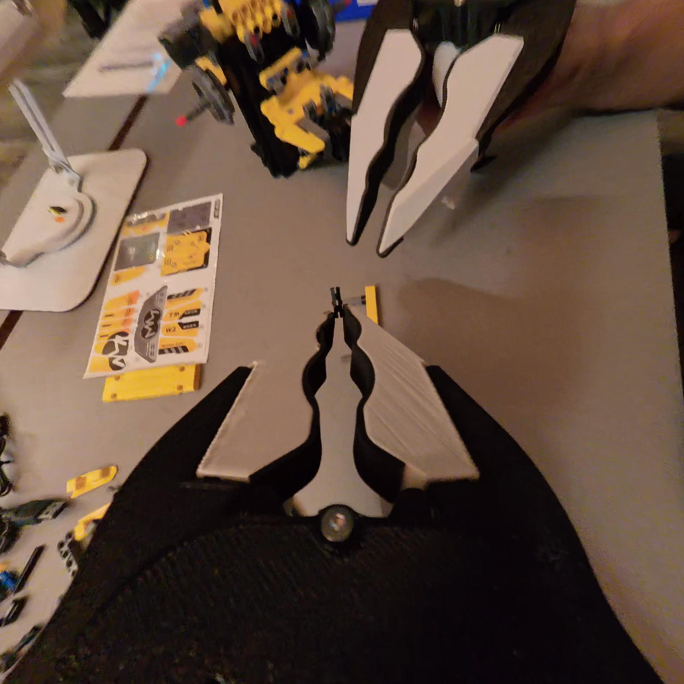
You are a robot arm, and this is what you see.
Ranking the point at x=148, y=295 and the point at x=512, y=354 by depth, the farther comes out as the point at x=148, y=295.
The depth of the point at x=229, y=277 is 11 inches.
The camera's distance to the point at x=547, y=72 comes out to 5 inches.
The point at x=26, y=605 appears at a camera distance of 8 inches.
Looking through the camera, the point at x=439, y=183 is about 6 inches away.
The distance between the lens and the point at x=330, y=478 is 8 inches.
